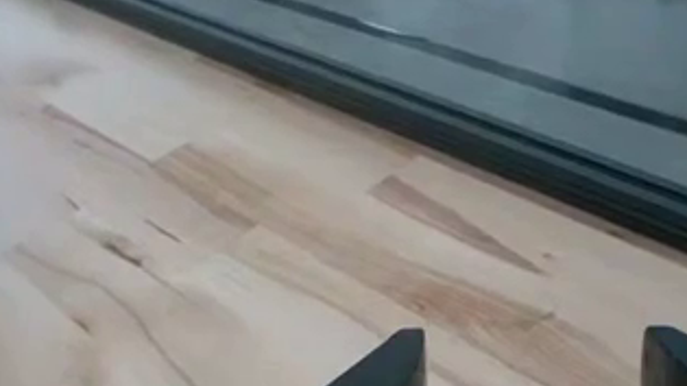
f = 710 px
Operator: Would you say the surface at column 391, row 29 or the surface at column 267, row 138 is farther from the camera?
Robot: The surface at column 391, row 29
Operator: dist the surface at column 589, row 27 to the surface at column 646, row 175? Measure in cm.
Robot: 225.8 centimeters
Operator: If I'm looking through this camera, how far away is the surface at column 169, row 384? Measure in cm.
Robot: 28.1 centimeters
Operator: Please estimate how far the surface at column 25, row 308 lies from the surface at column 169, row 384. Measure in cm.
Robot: 8.9 centimeters
